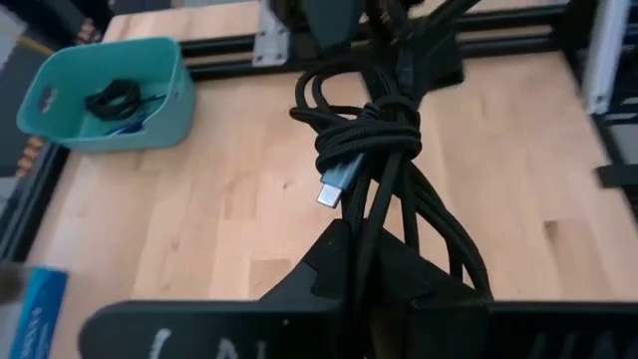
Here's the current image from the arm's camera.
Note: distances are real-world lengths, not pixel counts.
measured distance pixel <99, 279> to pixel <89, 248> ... 4.6 centimetres
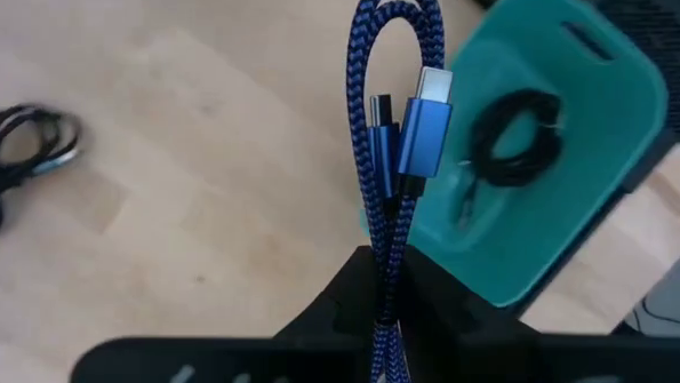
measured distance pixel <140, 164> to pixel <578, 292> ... 42.2 centimetres
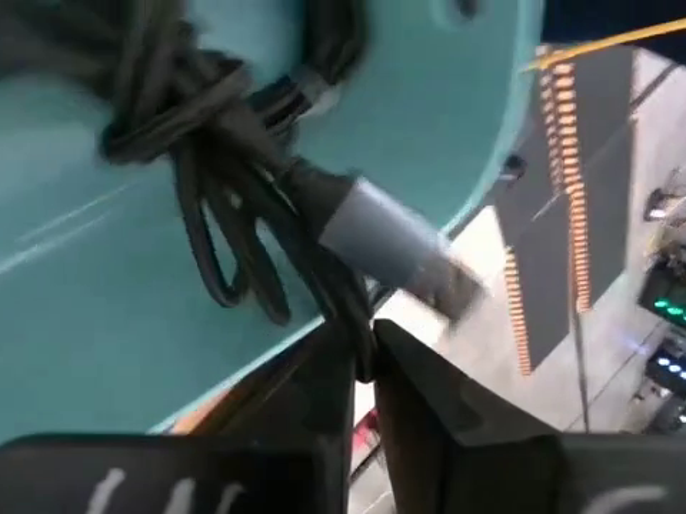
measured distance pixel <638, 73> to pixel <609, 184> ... 58.2 centimetres
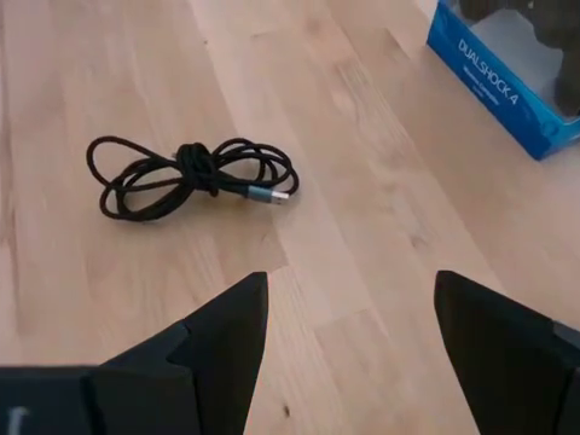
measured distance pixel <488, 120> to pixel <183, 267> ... 29.3 centimetres
